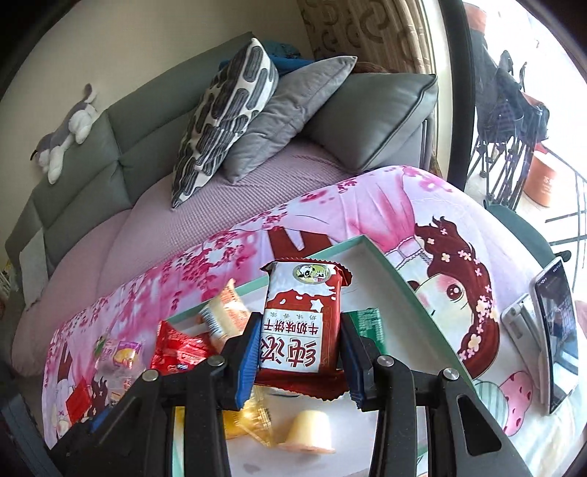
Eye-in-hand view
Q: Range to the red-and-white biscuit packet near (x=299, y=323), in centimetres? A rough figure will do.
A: 10cm
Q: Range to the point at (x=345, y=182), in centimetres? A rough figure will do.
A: 39cm
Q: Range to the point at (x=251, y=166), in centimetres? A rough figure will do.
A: 47cm
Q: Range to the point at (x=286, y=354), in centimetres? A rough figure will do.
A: 10cm
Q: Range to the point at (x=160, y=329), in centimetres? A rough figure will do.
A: 23cm
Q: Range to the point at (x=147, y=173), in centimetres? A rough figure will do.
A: 75cm
